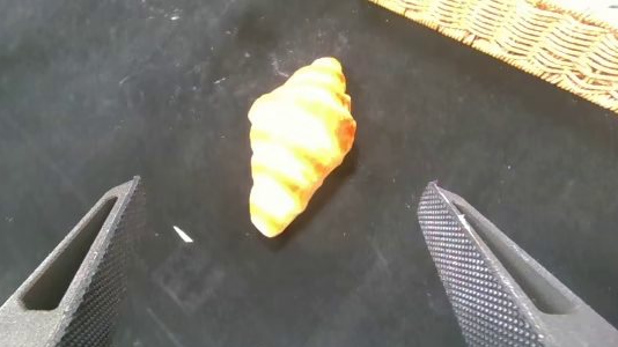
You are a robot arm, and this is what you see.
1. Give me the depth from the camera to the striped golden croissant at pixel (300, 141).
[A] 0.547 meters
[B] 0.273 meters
[B] 0.273 meters
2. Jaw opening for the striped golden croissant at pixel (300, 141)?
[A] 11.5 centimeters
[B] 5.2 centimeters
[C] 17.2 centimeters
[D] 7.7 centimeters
[D] 7.7 centimeters
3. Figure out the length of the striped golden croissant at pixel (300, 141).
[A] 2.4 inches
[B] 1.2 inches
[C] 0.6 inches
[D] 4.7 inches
[D] 4.7 inches
